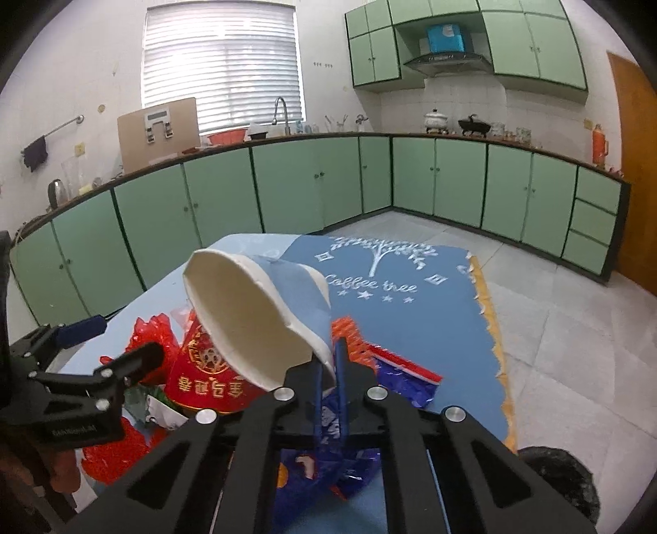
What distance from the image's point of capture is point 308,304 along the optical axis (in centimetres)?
11.8

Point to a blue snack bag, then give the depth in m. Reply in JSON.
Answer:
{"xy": [394, 380], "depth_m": 0.191}

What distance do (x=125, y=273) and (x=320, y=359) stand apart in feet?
5.165

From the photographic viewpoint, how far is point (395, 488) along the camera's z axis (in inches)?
1.64

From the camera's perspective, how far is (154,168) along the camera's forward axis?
1042 mm

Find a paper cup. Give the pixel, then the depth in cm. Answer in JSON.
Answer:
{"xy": [255, 321], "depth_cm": 11.9}

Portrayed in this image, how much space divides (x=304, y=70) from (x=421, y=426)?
8.866ft

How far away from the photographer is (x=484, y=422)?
0.513ft

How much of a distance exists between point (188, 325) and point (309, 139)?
5.631 feet

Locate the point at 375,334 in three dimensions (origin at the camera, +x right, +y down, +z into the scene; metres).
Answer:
(0.050, 0.058, 0.266)

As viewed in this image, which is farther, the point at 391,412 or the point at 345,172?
the point at 345,172

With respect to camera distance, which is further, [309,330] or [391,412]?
[309,330]

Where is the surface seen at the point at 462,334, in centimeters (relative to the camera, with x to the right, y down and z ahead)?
(14.9, 6.0, 24.8)

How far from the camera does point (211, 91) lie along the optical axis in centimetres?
142.5

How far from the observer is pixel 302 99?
6.318 feet

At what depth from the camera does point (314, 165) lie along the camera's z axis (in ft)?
5.552

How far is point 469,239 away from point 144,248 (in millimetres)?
2225

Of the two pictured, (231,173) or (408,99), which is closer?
(231,173)

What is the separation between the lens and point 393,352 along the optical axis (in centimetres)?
24.1
